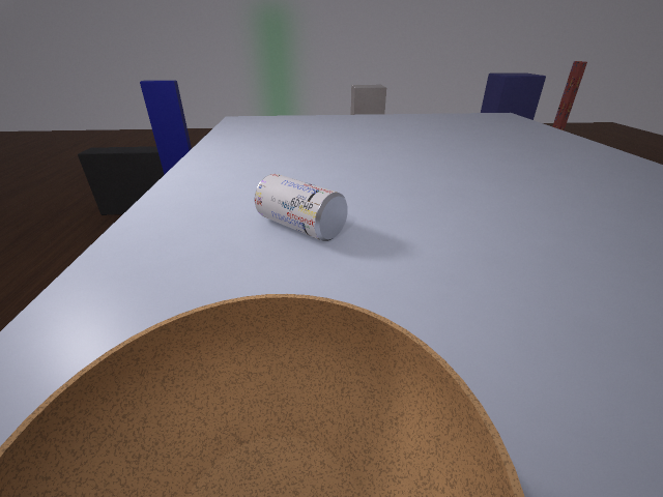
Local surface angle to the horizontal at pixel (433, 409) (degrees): 73
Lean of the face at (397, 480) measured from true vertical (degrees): 50
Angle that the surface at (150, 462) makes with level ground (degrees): 40
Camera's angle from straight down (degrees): 59
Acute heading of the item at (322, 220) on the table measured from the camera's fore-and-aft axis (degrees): 51
